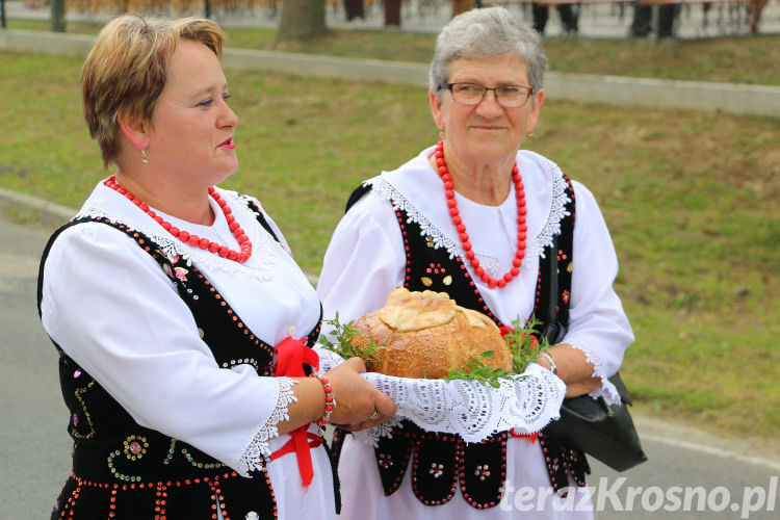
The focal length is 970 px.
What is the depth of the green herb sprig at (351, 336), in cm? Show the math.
Endpoints: (320, 330), (380, 360)
Actual span ≈ 19.2 cm
Apparent span = √((380 - 320)² + (360 - 330)²) = 67 px
Distance from the camera = focal length · actual span / apparent span = 970 · 19.2 / 67 = 278.0 cm
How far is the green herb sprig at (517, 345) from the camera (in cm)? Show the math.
Endpoints: (461, 380), (534, 319)
Actual span ≈ 28.1 cm
Apparent span = √((534 - 461)² + (380 - 319)²) = 95 px
Distance from the camera = focal length · actual span / apparent span = 970 · 28.1 / 95 = 286.9 cm
